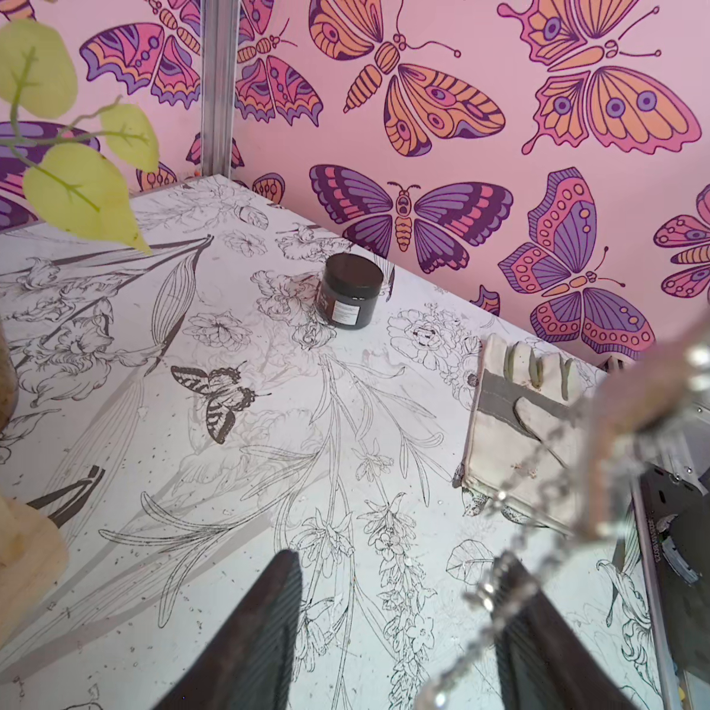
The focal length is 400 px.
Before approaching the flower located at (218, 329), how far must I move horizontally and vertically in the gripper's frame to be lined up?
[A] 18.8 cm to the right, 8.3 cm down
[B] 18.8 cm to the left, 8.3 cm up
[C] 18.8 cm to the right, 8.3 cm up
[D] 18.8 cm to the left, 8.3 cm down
[D]
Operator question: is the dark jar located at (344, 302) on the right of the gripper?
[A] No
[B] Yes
[A]
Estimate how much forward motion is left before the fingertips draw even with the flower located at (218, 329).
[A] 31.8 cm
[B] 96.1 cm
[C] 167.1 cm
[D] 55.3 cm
[A]
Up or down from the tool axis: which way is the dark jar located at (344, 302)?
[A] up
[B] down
[B]
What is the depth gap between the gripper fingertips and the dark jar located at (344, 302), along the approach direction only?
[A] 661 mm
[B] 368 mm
[B]
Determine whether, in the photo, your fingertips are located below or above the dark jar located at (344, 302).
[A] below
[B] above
[A]
